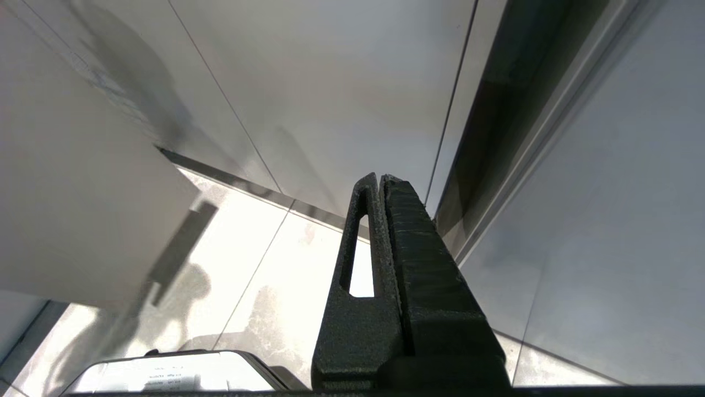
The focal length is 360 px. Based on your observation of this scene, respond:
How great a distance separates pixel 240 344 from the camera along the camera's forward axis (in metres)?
0.80

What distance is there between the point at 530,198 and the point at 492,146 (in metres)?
0.11

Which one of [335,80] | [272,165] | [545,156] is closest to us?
[545,156]

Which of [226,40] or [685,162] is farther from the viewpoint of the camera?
[226,40]

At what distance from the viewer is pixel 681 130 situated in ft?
0.50

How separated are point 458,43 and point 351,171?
1.029 feet

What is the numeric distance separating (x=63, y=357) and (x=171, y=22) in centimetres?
86.2

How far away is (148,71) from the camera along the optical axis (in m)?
0.55

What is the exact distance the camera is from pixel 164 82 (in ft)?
1.84

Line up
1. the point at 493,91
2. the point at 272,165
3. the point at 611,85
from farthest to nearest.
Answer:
1. the point at 272,165
2. the point at 493,91
3. the point at 611,85

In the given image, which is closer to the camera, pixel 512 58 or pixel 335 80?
pixel 512 58

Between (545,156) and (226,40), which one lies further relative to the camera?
(226,40)

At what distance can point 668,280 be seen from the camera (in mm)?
258

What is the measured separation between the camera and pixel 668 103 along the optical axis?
145 millimetres

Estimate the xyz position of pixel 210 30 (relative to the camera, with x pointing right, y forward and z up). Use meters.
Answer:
(-0.158, 0.388, 0.186)

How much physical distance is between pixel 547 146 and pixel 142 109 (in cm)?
76.3

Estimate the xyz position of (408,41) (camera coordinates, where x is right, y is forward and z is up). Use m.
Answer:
(0.043, 0.279, 0.125)

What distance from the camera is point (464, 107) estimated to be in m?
0.31

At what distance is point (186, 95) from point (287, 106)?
0.22m

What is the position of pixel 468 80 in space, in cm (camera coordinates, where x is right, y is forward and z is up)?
(9.2, 28.5, 9.6)

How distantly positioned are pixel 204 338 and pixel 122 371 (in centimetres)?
27.1

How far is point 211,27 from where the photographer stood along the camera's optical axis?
1.254ft

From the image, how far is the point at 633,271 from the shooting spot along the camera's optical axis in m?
0.27
